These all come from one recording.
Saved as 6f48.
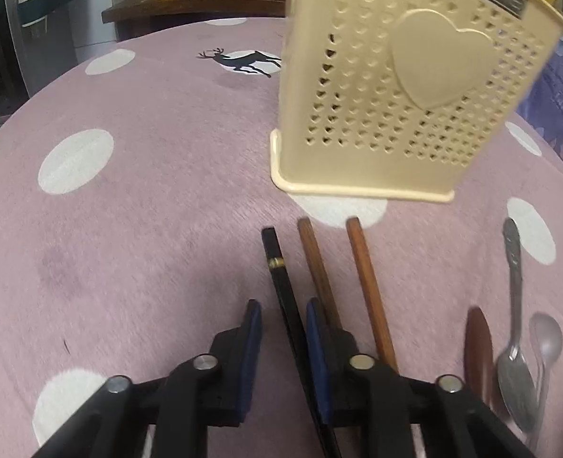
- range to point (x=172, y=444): 4 cm
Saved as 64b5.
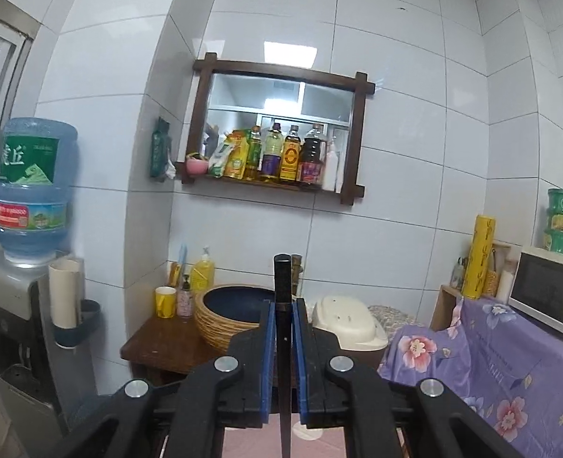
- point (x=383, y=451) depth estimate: 5 cm
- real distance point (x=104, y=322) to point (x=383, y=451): 101 cm
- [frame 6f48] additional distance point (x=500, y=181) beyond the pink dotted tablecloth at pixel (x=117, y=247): 7 cm
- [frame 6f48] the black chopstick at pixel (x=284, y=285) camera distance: 13 cm
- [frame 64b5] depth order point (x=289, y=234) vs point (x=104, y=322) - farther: point (x=289, y=234)
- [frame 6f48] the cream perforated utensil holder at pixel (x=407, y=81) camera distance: 11 cm
